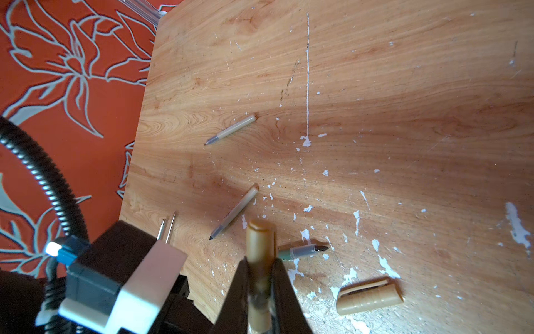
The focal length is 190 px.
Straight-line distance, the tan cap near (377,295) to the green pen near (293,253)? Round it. Around 8 centimetres.
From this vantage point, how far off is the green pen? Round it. Around 22 centimetres.
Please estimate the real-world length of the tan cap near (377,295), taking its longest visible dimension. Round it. Around 6 centimetres.
